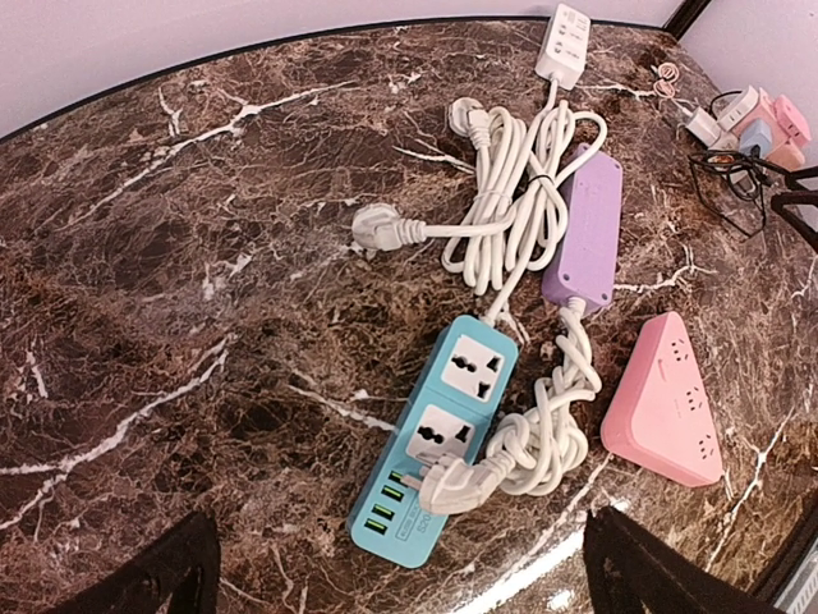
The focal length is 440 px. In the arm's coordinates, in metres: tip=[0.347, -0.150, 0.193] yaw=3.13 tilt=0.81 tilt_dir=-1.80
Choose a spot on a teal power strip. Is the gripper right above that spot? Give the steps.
Teal power strip: at (447, 415)
Spot straight below the gripper: (346, 496)
Gap right in the image ≈ 0.057 m
Gap up in the image ≈ 0.050 m
Image right, in the arm's axes = (cos(yaw), sin(yaw)) = (cos(3.13), sin(3.13)) = (-1.000, 0.012)
Image up, in the arm's axes = (-sin(yaw), cos(yaw)) = (-0.012, -1.000)
Move = gap right · image right + gap up · image up = 0.057 · (-1.000, 0.012) + 0.050 · (-0.012, -1.000) = (-0.058, -0.049) m
Target = tip + move = (0.347, -0.150) + (-0.058, -0.049) = (0.289, -0.199) m
Length of the move = √((-0.058)² + (-0.049)²) = 0.076 m
Lined up (within 0.02 m)? 0.076 ≥ 0.02, so no
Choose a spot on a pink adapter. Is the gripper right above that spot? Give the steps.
Pink adapter: at (657, 425)
Spot straight below the gripper: (346, 496)
Gap right in the image ≈ 0.212 m
Gap up in the image ≈ 0.032 m
Image right, in the arm's axes = (cos(yaw), sin(yaw)) = (cos(3.13), sin(3.13)) = (-1.000, 0.012)
Image up, in the arm's axes = (-sin(yaw), cos(yaw)) = (-0.012, -1.000)
Move = gap right · image right + gap up · image up = 0.212 · (-1.000, 0.012) + 0.032 · (-0.012, -1.000) = (-0.212, -0.029) m
Target = tip + move = (0.347, -0.150) + (-0.212, -0.029) = (0.135, -0.179) m
Length of the move = √((-0.212)² + (-0.029)²) = 0.214 m
Lined up (within 0.02 m)? 0.214 ≥ 0.02, so no
